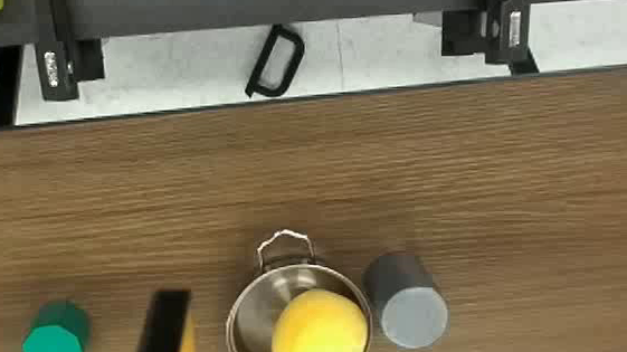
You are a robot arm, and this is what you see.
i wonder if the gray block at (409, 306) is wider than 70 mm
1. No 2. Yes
1
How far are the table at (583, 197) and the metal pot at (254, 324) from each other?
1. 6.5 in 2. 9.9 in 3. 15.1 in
2
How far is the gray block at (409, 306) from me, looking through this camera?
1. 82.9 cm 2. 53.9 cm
2
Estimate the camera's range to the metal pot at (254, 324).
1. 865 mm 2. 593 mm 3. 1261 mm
2
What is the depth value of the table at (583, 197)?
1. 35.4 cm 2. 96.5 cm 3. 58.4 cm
3
